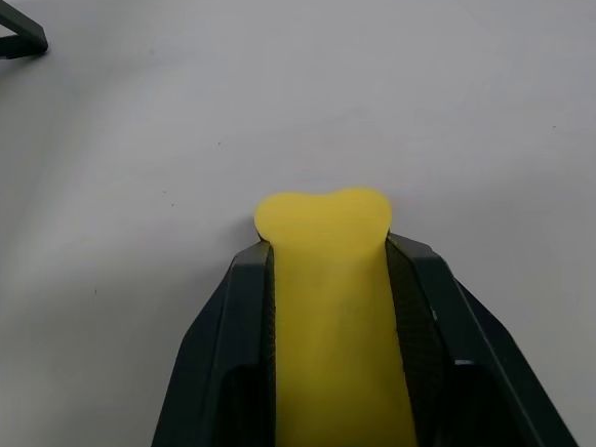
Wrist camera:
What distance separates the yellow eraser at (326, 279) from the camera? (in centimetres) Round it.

It's roughly 9 cm from the lens.

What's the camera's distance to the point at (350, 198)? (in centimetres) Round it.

The camera is 10 cm from the point at (350, 198).

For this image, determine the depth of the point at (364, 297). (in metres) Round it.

Its depth is about 0.09 m.

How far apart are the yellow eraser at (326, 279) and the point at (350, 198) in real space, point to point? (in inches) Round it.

Roughly 1 in in a straight line.

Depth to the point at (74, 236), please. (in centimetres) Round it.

That's 13 cm.

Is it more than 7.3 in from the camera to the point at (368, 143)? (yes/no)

No.

